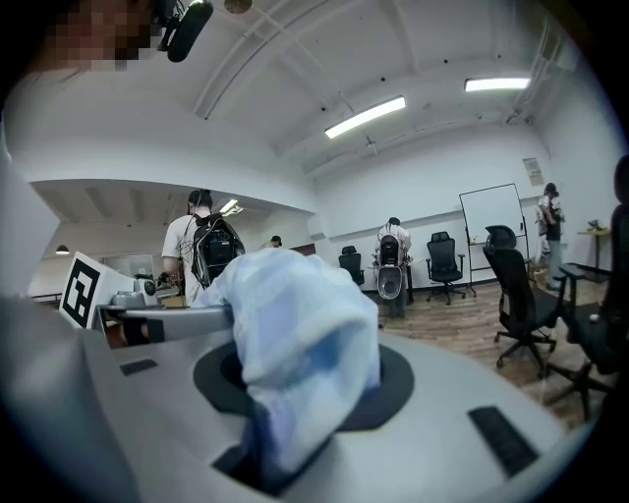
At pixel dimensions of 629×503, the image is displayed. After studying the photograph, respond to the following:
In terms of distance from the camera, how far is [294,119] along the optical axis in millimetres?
1973

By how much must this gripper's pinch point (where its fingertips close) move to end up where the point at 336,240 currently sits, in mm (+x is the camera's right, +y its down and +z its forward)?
(671, -327, 3354)

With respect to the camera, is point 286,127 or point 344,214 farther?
point 344,214

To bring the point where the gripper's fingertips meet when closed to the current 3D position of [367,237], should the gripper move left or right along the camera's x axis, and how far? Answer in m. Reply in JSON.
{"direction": "right", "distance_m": 1.267}

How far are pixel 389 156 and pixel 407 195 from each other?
88.8 centimetres

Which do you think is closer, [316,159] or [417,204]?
[417,204]

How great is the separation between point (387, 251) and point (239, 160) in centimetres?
249.2

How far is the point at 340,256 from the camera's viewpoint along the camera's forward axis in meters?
3.276

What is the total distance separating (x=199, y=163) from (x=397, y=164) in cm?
334.3

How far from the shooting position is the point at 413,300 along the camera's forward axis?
2192 millimetres

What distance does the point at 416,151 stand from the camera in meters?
2.198

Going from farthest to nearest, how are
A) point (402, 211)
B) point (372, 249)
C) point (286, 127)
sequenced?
point (372, 249) > point (402, 211) > point (286, 127)

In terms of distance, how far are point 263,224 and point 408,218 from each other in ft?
13.620

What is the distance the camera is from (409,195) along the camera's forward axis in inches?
95.52

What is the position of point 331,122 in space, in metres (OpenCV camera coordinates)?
(0.385, -2.147, 1.987)

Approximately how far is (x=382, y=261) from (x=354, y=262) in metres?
1.175

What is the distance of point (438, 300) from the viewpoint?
1861 millimetres

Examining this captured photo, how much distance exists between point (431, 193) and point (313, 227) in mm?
2611

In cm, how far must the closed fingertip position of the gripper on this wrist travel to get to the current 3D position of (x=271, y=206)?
271.6

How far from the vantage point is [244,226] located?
5424 mm

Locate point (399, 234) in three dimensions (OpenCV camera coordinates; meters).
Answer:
(1.195, -0.230, 1.765)

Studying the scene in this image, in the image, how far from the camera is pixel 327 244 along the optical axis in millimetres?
3546

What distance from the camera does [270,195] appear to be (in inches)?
92.29

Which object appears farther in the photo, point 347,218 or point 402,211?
point 347,218

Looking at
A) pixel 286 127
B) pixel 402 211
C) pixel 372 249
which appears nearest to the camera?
pixel 286 127

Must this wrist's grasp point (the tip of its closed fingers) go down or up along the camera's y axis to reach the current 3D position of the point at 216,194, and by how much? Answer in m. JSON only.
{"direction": "up", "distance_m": 0.814}

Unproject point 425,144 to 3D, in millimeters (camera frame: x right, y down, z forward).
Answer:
(2259, -2075, 2065)
